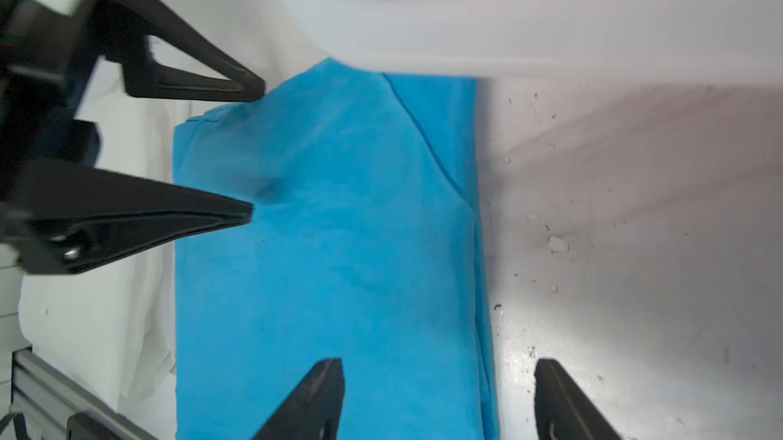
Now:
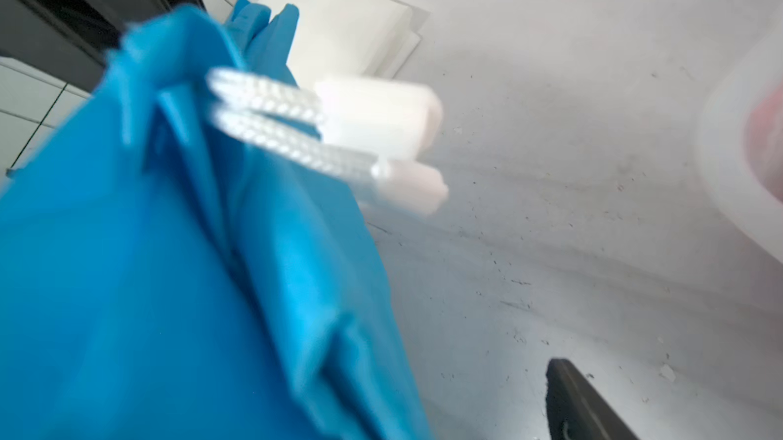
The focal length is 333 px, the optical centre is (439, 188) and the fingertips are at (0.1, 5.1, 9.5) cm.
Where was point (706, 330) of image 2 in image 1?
[562, 172]
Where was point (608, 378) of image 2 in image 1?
[515, 296]
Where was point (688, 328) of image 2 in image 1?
[547, 184]
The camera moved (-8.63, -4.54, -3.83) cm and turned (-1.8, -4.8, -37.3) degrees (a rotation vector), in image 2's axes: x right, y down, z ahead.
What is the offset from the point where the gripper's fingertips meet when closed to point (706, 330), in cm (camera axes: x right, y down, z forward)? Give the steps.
Same point in image 1: (562, 172)
Lens distortion: small
With the camera's turn undone = (562, 172) rotated by (1.8, 4.8, 37.3) degrees = (580, 251)
Shift in x = 580 - 706 = -126 px
Pixels from centre = 580 - 439 = 141 px
Depth = (focal length * move right - pixels from centre * move ahead) / shift = (333 * (-8.63) - 141 * (-3.83)) / (-126) = (-2873.79 - (-540.03)) / (-126) = -2333.76 / (-126) = 18.5 cm
Right of the camera: about 14.9 cm
Down from the camera: about 7.4 cm
Offset = (right, down, depth) - fingertips = (14.9, 7.4, 18.5) - (0.1, 5.1, 9.5) = (14.8, 2.3, 9.0) cm
Between the fingers? no
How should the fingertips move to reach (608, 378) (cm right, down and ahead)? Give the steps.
Same point in image 1: (515, 296)
Lens distortion: small
With the camera's turn undone = (515, 296) rotated by (1.8, 4.8, 37.3) degrees = (463, 319)
Shift in x = 463 - 608 = -145 px
Pixels from centre = 463 - 439 = 24 px
Depth = (focal length * move right - pixels from centre * move ahead) / shift = (333 * (-8.63) - 24 * (-3.83)) / (-145) = (-2873.79 - (-91.92)) / (-145) = -2781.87 / (-145) = 19.2 cm
Right of the camera: about 9.8 cm
Down from the camera: about 10.3 cm
Offset = (right, down, depth) - fingertips = (9.8, 10.3, 19.2) - (0.1, 5.1, 9.5) = (9.7, 5.2, 9.7) cm
Between the fingers? no
